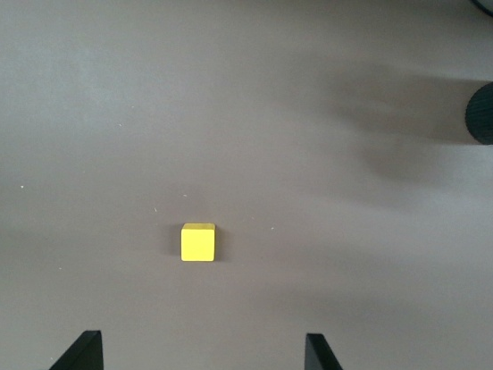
If the hand keeps moving straight where it points, how far until the fingertips are level with the yellow block? In cm, please. about 35.8 cm
Do we move right or left to line up with the yellow block? left
